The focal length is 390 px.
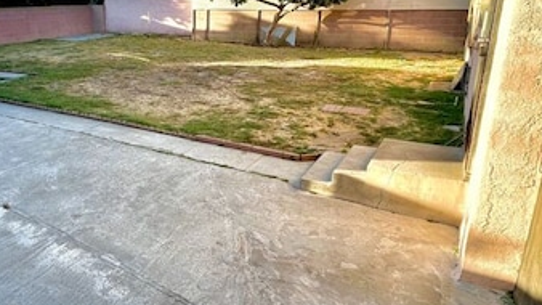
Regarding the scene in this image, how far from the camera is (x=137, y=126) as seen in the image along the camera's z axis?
569 cm

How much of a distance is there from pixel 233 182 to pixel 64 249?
185 cm

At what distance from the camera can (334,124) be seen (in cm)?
631

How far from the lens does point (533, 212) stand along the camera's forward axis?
9.09ft

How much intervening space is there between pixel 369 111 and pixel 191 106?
9.97ft

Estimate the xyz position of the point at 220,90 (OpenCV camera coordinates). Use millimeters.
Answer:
(-1122, -1332, 8268)

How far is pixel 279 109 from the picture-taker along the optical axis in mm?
6995

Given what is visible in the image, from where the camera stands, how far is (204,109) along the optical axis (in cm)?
680

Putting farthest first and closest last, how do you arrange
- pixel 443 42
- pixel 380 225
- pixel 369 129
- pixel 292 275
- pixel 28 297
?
pixel 443 42 > pixel 369 129 > pixel 380 225 > pixel 292 275 > pixel 28 297

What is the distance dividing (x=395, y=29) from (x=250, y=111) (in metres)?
10.3

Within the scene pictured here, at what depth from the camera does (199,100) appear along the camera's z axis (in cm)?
743

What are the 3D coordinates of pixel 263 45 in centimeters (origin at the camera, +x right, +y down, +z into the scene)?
(-41, -448, 1636)

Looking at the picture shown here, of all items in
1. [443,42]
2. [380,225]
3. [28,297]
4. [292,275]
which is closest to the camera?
[28,297]

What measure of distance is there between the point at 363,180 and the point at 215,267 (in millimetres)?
1705

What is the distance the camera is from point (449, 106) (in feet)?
24.9

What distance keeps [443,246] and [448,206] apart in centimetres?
44

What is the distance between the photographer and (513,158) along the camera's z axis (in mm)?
2749

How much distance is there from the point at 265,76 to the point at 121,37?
11126 millimetres

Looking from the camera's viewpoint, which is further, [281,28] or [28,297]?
[281,28]

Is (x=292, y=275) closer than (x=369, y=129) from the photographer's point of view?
Yes

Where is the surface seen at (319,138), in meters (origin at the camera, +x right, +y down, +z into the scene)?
(0.60, -0.21, 5.65)

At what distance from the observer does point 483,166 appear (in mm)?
2870

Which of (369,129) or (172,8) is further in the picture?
(172,8)
